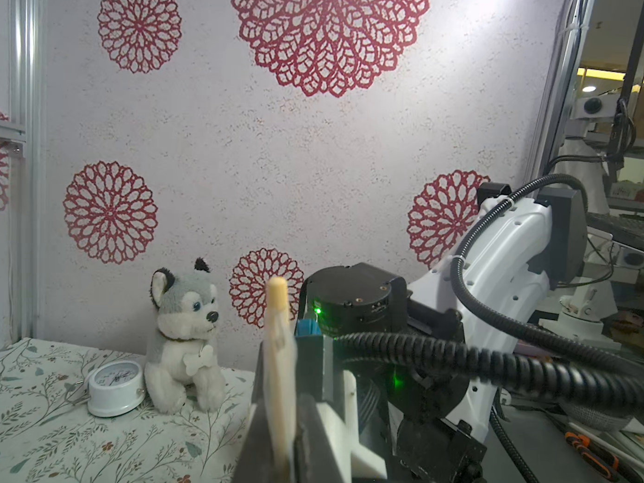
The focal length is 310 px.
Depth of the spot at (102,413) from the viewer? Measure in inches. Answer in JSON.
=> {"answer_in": 17.0}
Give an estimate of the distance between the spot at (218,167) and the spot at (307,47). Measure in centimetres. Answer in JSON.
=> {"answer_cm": 28.2}
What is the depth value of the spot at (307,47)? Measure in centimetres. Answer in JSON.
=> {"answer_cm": 59.7}
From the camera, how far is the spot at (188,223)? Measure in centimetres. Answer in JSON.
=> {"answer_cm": 64.5}
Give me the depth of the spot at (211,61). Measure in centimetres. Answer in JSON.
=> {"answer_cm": 59.5}
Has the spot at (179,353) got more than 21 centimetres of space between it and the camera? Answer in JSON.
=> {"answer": true}
